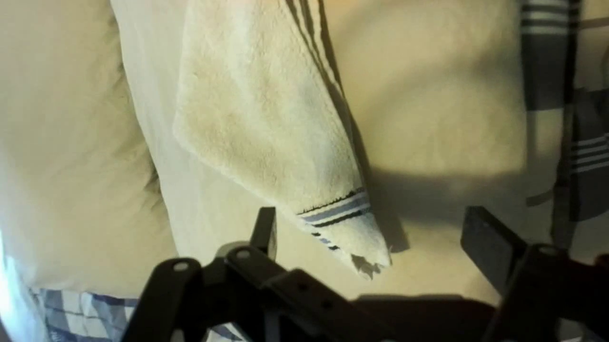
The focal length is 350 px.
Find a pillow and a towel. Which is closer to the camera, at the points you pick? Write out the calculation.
Pillow: pixel (85, 228), depth ≈ 53.7 cm
Towel: pixel (259, 125), depth ≈ 26.3 cm
Depths: 26.3 < 53.7
Closer: towel
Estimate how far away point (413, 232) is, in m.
0.264
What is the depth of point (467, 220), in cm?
15.7
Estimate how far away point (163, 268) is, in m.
0.105
